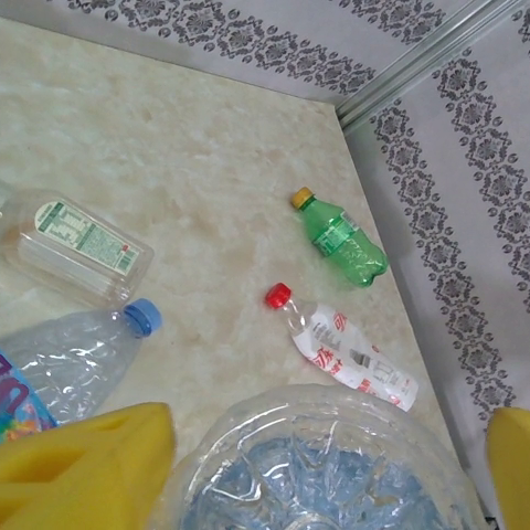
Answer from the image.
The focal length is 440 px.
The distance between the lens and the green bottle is 23 inches.
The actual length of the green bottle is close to 6 inches.
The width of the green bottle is 2 inches.
